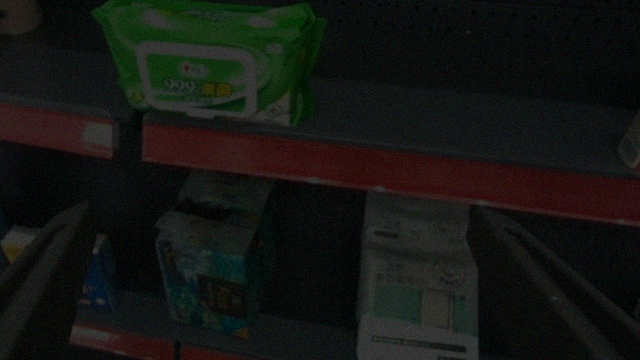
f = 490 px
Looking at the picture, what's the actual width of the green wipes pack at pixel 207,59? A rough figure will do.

Approx. 11 cm

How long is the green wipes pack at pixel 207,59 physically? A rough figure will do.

Approx. 19 cm

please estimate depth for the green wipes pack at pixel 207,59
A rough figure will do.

Approx. 43 cm

